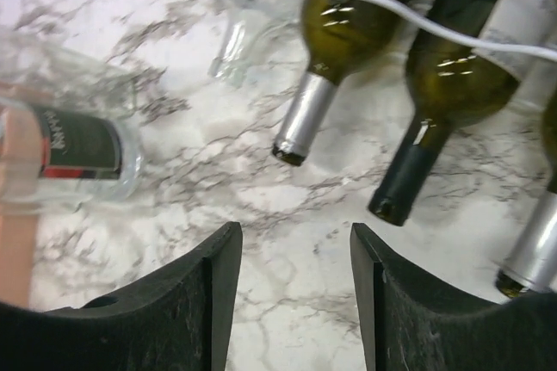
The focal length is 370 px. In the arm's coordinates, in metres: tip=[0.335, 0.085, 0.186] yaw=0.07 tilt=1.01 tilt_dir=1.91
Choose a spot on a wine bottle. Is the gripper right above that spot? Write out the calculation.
Wine bottle: at (348, 27)
Where the gripper would land: (390, 220)
Offset right in the picture ≈ -0.009 m
Offset up in the picture ≈ 0.132 m
Picture right, in the arm's axes = (cos(yaw), sin(yaw)) = (cos(0.07), sin(0.07)) = (0.998, 0.070)
Picture up, in the arm's axes = (-sin(yaw), cos(yaw)) = (-0.070, 0.998)
Move = offset right × picture right + offset up × picture up = -0.009 × (0.998, 0.070) + 0.132 × (-0.070, 0.998) = (-0.018, 0.131) m
New position = tip + move = (0.335, 0.085) + (-0.018, 0.131) = (0.317, 0.216) m
Distance to move = √((-0.018)² + 0.131²) = 0.132 m
Lined up (within 0.02 m)? 0.132 ≥ 0.02, so no
